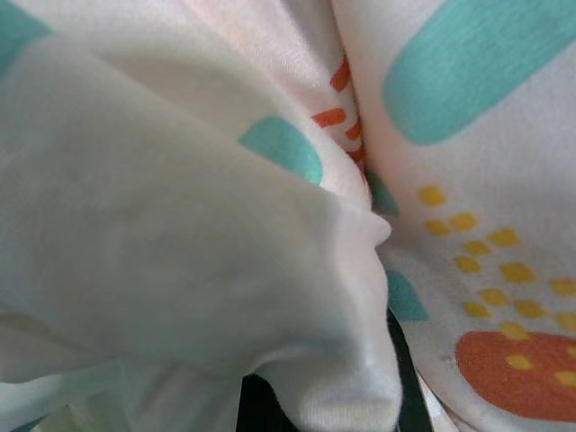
The vector from the surface at 365,167 to the surface at 378,99 has a length of 1.6 centimeters.
The surface at 435,140 has a depth from the camera of 6.2 centimeters.
The camera is separated from the surface at 277,123 by 6.3 centimeters.
The camera is separated from the surface at 365,167 by 7.6 centimeters.
The direct distance between the surface at 277,123 and the surface at 435,140 works out to 2.7 centimeters.
The actual distance between the surface at 390,108 and the surface at 270,247 is close to 3.1 centimeters.
From the viewpoint of this photo, the surface at 270,247 is 6.1 centimeters away.
The distance from the camera to the surface at 378,99 comes out to 6.3 centimeters.
